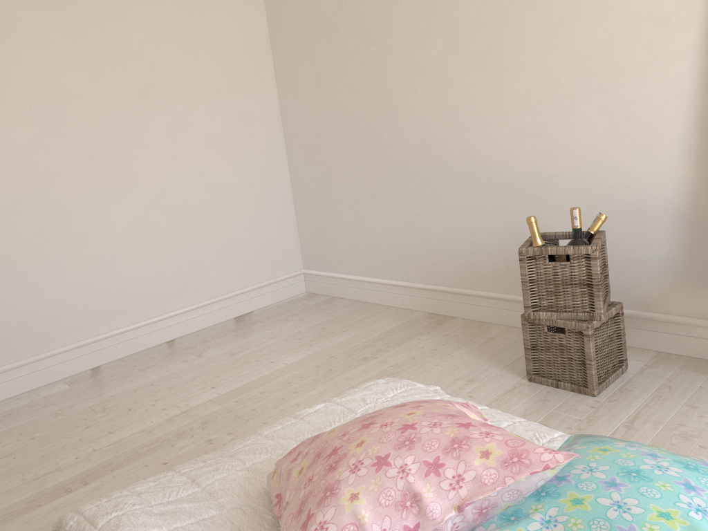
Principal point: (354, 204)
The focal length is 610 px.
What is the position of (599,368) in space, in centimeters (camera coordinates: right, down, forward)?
(88, 59, 220)

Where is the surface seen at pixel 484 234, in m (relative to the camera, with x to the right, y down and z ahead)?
(0.64, 0.15, 3.00)

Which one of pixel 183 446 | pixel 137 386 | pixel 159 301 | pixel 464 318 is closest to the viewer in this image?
pixel 183 446

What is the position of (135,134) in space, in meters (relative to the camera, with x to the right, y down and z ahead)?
(-1.20, -0.38, 3.35)

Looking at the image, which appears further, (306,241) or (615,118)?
(306,241)

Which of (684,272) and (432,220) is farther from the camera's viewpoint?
(432,220)

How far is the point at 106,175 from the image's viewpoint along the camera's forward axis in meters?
3.24

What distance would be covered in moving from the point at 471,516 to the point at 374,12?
292cm

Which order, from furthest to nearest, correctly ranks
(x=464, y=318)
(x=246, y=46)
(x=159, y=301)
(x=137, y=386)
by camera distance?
(x=246, y=46)
(x=159, y=301)
(x=464, y=318)
(x=137, y=386)

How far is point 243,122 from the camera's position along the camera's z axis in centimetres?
381

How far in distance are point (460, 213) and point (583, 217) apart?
0.65 metres

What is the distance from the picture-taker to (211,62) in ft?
12.0

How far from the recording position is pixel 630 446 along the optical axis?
2.40ft

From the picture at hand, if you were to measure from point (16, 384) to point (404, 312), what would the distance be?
1980mm

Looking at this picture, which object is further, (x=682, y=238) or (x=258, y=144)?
(x=258, y=144)

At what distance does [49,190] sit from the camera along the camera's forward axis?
304 cm

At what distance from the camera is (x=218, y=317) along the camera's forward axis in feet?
12.1

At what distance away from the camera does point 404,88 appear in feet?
10.5

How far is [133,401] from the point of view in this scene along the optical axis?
2673 mm

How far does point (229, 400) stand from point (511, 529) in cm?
207

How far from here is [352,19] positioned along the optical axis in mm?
3385

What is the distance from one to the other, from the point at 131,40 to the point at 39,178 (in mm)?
893

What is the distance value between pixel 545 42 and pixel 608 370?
135cm
